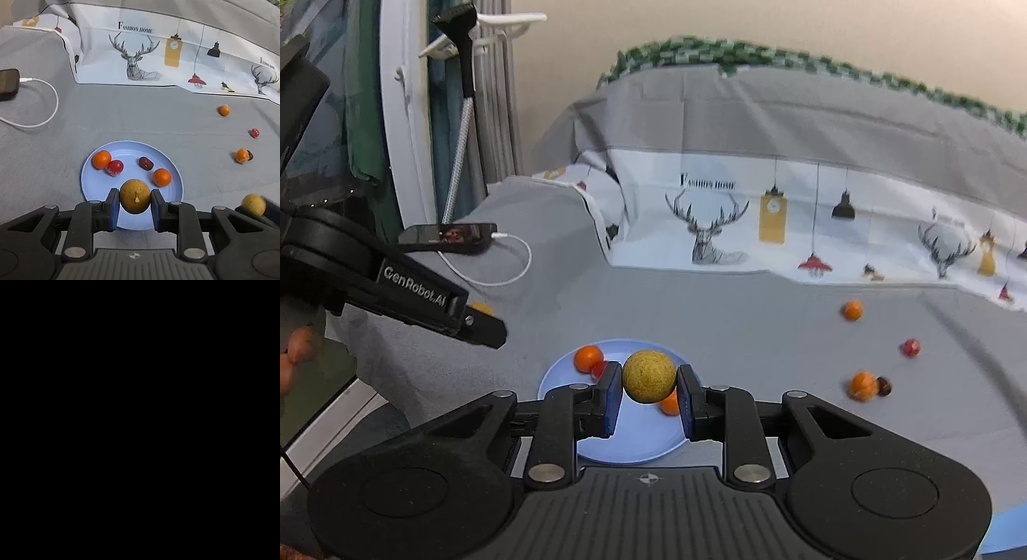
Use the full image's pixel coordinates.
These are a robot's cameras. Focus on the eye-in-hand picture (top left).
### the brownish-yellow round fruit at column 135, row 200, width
around 20 mm

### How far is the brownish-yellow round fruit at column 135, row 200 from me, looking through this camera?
around 128 mm

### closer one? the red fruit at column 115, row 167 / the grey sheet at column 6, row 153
the grey sheet

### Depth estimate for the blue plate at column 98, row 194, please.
around 358 mm

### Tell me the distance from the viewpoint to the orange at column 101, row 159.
around 380 mm

